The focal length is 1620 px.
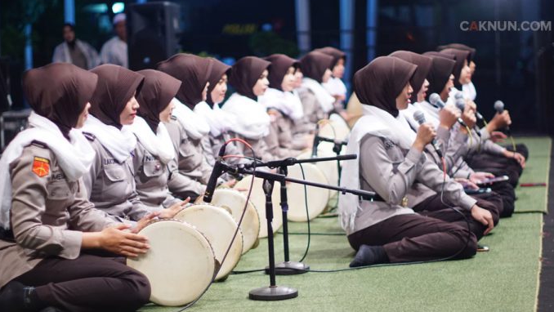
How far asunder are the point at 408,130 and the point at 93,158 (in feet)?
8.64

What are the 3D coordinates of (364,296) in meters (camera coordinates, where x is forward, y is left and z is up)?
(8.09, -0.43, -0.70)

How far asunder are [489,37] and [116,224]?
16.9 metres

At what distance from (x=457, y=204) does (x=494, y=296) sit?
209 centimetres

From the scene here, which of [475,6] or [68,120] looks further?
[475,6]

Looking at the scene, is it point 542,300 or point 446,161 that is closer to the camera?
point 542,300

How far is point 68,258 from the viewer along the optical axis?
7.38m

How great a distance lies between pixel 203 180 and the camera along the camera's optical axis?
35.0 ft

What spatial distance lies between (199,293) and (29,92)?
130cm

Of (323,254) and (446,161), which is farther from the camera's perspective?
(446,161)

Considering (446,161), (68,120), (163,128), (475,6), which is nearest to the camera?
(68,120)

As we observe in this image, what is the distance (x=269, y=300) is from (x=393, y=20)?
17.5 meters

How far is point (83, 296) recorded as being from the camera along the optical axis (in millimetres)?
7318

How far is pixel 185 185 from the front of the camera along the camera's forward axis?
395 inches

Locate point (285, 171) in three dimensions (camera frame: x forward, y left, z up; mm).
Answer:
(7940, -42, -74)

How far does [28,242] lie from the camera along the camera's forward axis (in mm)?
7068

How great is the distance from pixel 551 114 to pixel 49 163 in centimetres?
1692

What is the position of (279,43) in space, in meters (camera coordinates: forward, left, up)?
(23.50, -0.04, 1.63)

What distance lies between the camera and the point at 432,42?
24.2 m

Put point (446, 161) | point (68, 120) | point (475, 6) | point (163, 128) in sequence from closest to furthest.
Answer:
point (68, 120)
point (163, 128)
point (446, 161)
point (475, 6)

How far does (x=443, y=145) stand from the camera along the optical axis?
413 inches

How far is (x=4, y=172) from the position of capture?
708cm

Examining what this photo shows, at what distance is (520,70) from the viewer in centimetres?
2380
